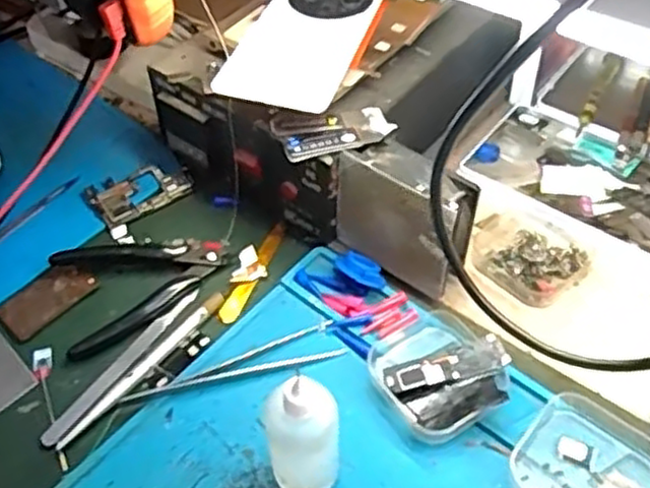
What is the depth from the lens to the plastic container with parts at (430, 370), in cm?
41.4
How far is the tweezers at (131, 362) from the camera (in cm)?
44.2
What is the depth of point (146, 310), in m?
0.477
